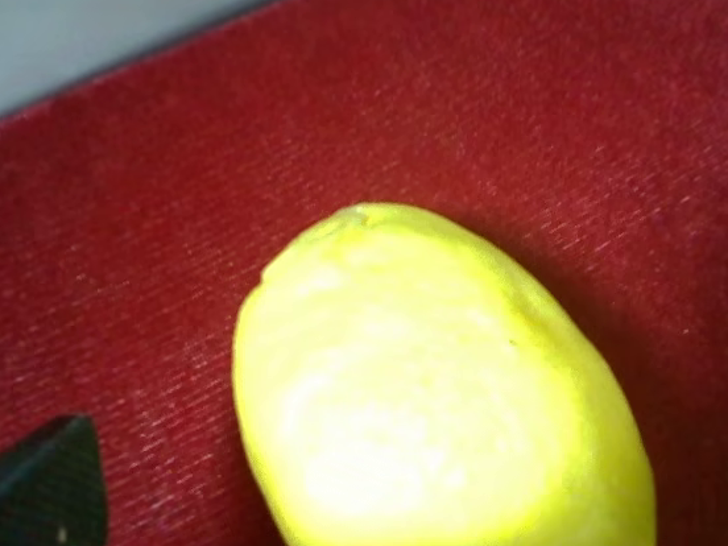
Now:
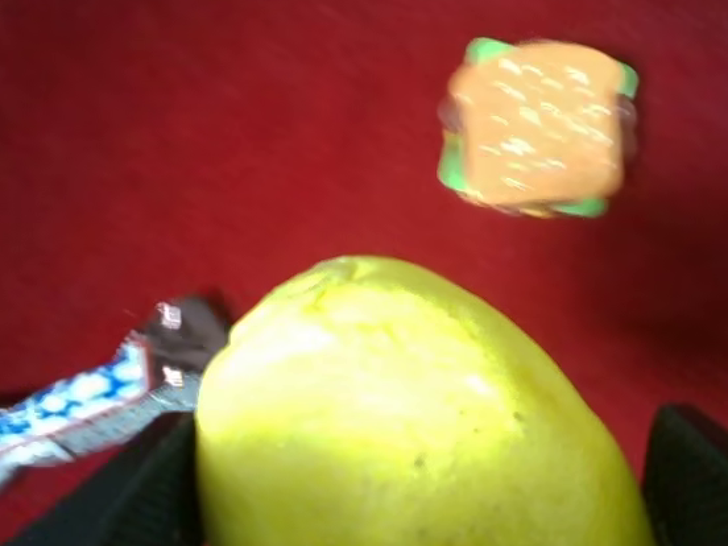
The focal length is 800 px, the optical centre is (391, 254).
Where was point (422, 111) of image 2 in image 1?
out of view
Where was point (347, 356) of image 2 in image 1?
moved
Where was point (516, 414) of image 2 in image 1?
moved
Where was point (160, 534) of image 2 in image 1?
on the gripper
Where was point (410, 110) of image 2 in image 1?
out of view
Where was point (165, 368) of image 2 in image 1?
out of view
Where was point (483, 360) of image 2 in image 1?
moved
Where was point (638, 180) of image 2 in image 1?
out of view
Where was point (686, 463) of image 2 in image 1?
on the gripper
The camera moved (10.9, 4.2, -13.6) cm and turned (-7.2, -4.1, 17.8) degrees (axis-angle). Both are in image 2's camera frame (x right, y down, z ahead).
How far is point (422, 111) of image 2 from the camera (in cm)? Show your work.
In image 1: out of view, so can't triangulate
Estimated depth ≈ 30.2 cm
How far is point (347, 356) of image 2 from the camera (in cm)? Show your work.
In image 1: it moved, so can't triangulate
Estimated depth ≈ 9.7 cm
